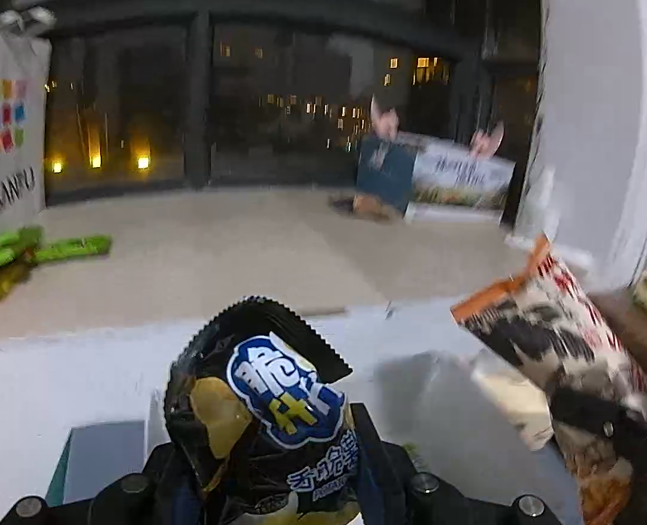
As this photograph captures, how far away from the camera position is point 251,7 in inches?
25.71

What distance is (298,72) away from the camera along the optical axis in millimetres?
786

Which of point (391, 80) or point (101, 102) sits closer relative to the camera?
point (101, 102)

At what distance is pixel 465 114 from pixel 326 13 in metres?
0.472

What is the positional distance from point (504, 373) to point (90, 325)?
44.3cm

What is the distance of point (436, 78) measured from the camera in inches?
35.73

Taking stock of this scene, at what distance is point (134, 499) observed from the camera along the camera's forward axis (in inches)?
2.25

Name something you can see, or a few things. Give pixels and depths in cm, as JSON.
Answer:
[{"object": "black potato chip bag", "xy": [263, 412], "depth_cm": 8.7}]

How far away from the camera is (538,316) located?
7.06 inches

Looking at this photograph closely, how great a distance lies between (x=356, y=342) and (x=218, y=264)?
0.648 ft

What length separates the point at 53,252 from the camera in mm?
409

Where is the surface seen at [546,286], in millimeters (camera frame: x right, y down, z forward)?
(129, 9, 185)

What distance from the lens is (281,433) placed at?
86mm

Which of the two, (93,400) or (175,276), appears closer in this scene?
(93,400)

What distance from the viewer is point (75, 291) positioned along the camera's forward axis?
1.169 feet

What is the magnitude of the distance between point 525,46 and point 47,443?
1276 millimetres

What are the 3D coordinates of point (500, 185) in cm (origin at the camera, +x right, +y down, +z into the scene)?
(42.3, -19.3, 79.8)

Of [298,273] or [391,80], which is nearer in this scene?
[298,273]
